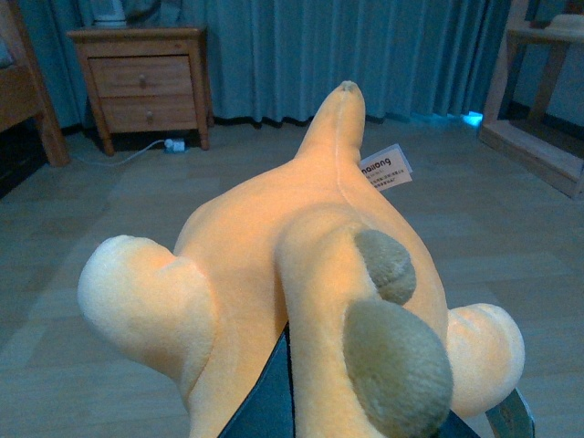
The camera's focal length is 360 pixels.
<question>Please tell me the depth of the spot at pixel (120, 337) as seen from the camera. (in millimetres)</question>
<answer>123mm.</answer>
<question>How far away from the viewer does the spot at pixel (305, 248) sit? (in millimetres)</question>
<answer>81mm.</answer>
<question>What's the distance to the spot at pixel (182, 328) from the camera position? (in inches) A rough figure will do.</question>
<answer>5in.</answer>
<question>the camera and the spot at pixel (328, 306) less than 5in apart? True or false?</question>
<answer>True.</answer>
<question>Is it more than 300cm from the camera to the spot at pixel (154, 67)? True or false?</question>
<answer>False.</answer>
